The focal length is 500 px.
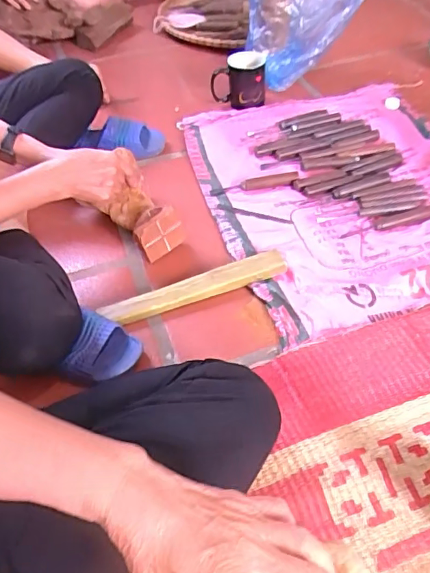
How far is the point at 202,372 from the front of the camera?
1.683ft

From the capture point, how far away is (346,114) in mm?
989

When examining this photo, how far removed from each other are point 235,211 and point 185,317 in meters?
0.231

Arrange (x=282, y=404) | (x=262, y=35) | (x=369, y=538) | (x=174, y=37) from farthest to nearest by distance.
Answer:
(x=174, y=37) → (x=262, y=35) → (x=282, y=404) → (x=369, y=538)

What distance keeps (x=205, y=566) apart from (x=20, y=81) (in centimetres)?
86.5

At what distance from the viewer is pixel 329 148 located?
3.053 feet

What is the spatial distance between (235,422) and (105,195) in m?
0.409

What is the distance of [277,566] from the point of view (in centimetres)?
30.2

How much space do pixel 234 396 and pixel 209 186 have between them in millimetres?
494

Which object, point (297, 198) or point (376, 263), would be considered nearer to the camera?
point (376, 263)

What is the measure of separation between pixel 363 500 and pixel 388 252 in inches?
15.16

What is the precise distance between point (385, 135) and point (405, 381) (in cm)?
53.8

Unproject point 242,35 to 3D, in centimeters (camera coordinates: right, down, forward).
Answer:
(7.0, -63.1, 126.8)

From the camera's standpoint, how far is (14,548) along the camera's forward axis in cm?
38.7

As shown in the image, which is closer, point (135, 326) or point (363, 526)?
point (363, 526)

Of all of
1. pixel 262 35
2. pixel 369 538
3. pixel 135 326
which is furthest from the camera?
pixel 262 35

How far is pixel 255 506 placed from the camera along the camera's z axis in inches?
13.31

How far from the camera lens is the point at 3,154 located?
79.5 centimetres

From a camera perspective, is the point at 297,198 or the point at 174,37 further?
the point at 174,37

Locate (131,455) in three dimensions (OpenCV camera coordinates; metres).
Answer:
(-0.056, 0.114, 0.336)

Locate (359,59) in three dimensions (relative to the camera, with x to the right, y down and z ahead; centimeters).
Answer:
(33.1, -52.1, 113.5)

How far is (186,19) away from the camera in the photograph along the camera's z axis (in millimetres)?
1289

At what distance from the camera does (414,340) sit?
2.075ft
